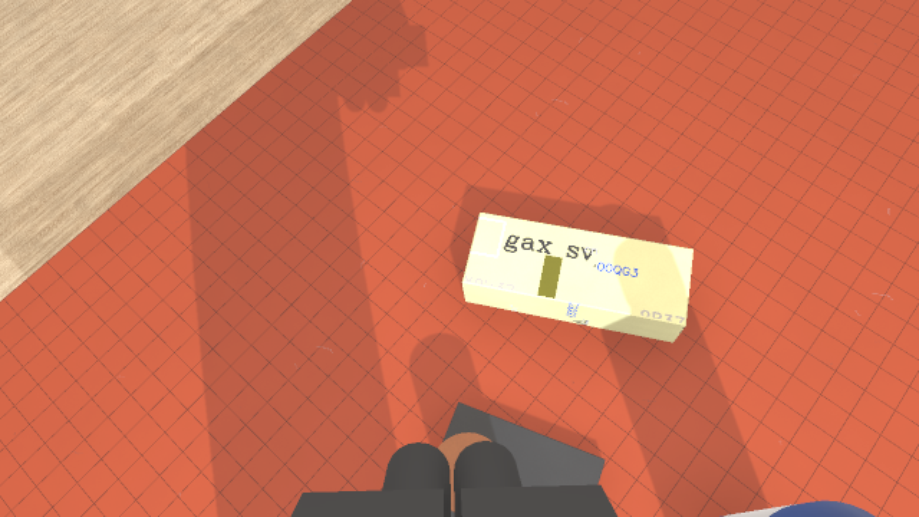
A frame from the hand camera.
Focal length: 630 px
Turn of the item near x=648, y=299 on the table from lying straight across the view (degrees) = 14
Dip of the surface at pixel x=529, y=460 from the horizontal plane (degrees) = 0
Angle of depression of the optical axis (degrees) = 65
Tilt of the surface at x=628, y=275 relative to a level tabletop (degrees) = 0
